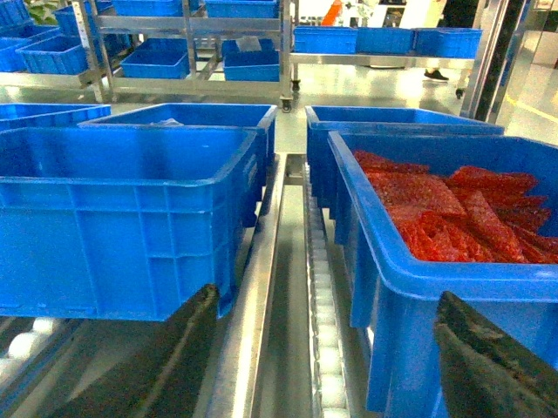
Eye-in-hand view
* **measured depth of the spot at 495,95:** 84.0 centimeters
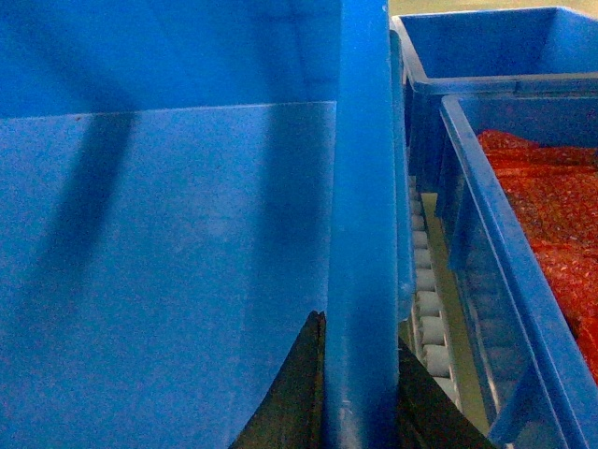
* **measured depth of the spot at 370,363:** 7.3 centimeters
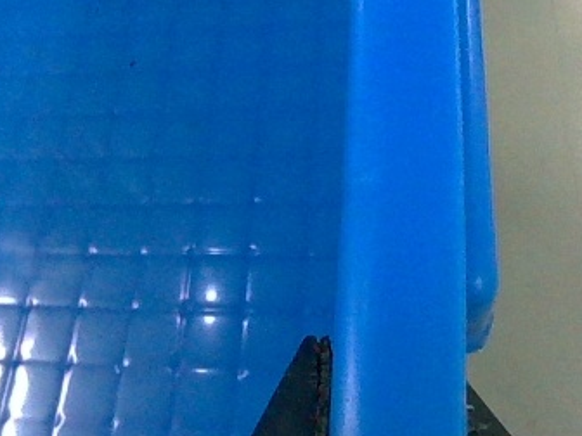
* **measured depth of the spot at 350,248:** 8.7 centimeters
